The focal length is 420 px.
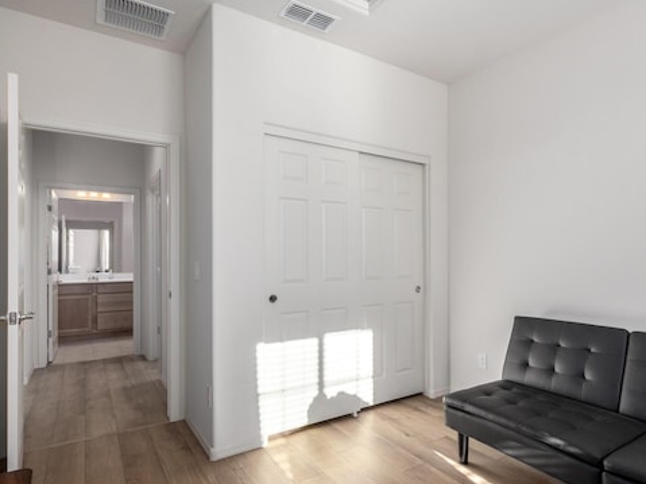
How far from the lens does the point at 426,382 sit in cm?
356

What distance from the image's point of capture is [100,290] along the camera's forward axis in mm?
6783

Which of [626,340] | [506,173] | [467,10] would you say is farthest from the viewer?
[506,173]

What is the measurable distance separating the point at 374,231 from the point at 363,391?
129cm

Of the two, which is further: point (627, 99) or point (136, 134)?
point (136, 134)

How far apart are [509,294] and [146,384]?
345 cm

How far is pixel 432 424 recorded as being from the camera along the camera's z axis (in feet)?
9.72

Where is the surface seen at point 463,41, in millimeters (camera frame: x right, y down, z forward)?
(1031, -1464, 2990)

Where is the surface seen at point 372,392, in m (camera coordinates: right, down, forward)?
(0.41, 1.23, 3.30)

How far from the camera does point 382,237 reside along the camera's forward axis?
11.1 feet

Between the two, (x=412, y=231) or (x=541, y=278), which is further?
(x=412, y=231)

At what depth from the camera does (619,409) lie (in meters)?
2.05

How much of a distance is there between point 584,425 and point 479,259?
162cm

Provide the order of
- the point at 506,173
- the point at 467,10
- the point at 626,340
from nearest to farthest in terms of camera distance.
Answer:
the point at 626,340, the point at 467,10, the point at 506,173

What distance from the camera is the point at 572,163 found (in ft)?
8.65

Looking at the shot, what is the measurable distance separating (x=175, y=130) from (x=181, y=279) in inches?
44.4

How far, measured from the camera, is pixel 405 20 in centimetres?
279

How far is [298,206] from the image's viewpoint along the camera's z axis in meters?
3.00

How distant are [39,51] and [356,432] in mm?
3284

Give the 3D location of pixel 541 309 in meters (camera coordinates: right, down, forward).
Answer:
(1.57, 0.48, 2.81)

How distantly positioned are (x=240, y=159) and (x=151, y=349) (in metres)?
3.27

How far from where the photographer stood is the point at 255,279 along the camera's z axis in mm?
2768
